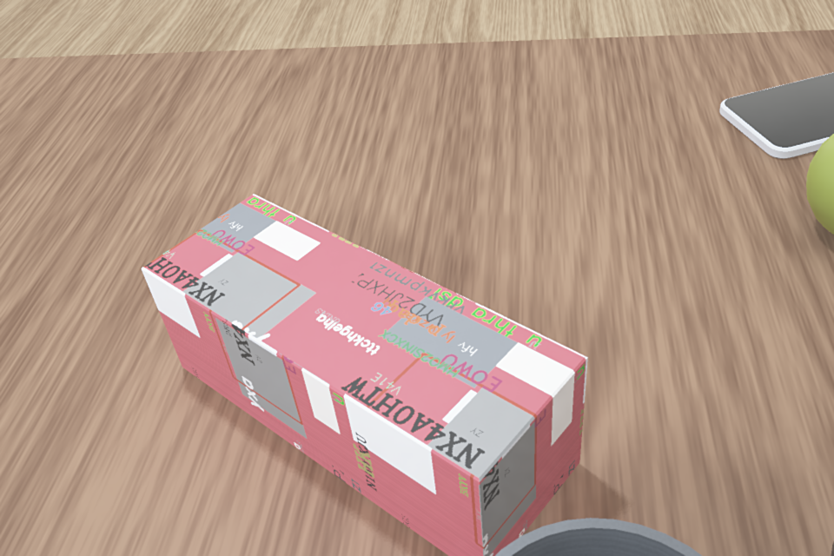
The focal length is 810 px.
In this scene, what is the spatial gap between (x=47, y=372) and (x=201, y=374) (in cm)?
9.0

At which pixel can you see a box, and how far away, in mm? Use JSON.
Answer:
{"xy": [377, 373], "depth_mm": 317}

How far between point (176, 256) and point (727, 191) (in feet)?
1.07

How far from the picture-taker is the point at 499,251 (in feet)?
1.55

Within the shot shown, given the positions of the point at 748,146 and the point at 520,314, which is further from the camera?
the point at 748,146

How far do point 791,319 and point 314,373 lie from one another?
251mm

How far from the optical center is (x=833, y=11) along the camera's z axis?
7.019 ft

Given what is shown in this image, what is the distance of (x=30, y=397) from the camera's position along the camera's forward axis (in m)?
0.42

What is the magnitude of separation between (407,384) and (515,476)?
53 mm

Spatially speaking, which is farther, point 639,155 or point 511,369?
point 639,155

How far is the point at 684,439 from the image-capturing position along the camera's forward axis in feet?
1.20

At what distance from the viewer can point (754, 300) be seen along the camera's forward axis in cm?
42.6

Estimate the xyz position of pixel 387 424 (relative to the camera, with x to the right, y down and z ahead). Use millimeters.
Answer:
(-11, 54, 299)

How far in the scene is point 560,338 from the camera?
16.46 inches

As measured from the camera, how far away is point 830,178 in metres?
0.42

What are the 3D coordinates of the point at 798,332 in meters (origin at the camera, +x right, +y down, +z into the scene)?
(0.192, 0.027, 0.407)

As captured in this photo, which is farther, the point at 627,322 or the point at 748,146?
the point at 748,146

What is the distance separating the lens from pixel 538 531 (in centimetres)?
22.1
